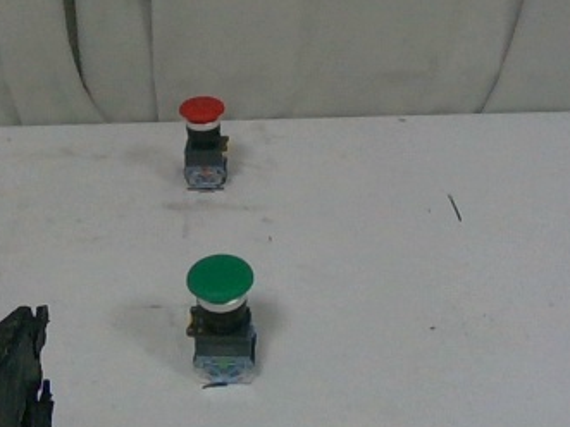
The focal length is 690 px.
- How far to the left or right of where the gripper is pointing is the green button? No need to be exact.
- Left by 2cm
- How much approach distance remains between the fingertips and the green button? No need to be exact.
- 22cm
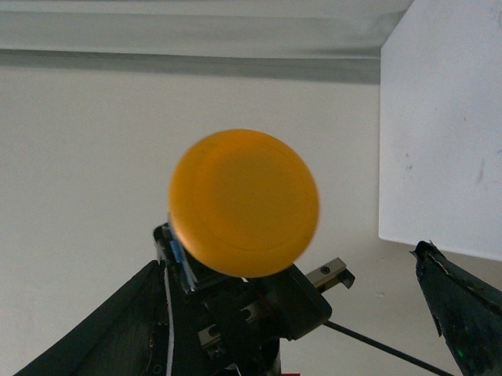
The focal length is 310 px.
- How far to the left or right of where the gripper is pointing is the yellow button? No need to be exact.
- Left by 1cm
